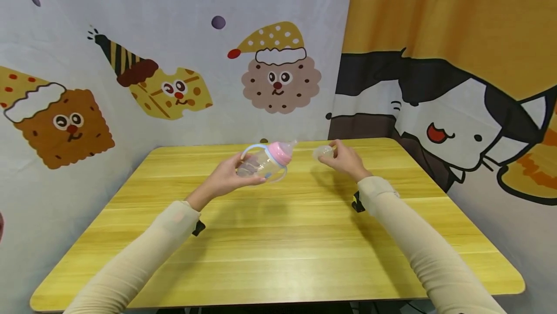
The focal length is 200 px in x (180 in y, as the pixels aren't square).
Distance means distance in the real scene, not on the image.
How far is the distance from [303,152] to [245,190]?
289mm

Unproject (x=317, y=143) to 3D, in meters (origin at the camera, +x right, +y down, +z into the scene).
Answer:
(0.185, -0.068, 0.936)

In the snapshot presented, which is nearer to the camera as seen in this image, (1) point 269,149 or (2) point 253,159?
(1) point 269,149

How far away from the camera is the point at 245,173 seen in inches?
19.50

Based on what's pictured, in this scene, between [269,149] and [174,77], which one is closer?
[269,149]

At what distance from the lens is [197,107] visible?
73.7cm

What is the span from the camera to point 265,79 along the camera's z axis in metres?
0.681

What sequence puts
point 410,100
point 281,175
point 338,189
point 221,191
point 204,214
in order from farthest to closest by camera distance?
point 410,100 > point 338,189 > point 204,214 > point 281,175 > point 221,191

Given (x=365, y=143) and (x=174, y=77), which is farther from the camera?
(x=365, y=143)

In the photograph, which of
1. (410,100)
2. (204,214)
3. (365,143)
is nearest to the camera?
(204,214)

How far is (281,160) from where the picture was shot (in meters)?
0.451

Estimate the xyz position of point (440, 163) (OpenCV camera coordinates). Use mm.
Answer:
(523, 23, 651)

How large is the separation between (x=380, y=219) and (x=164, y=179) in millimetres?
653

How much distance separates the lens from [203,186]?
0.417 metres

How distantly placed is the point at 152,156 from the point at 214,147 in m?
0.236

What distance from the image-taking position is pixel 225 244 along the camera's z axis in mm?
487

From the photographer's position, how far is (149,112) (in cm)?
74.2

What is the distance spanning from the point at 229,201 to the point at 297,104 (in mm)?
444

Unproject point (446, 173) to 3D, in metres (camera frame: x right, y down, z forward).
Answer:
(0.529, 0.054, 0.636)

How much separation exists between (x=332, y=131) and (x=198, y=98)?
20.88 inches

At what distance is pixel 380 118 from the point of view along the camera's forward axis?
832 millimetres

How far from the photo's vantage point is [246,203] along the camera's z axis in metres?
0.594

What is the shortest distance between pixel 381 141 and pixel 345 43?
443mm
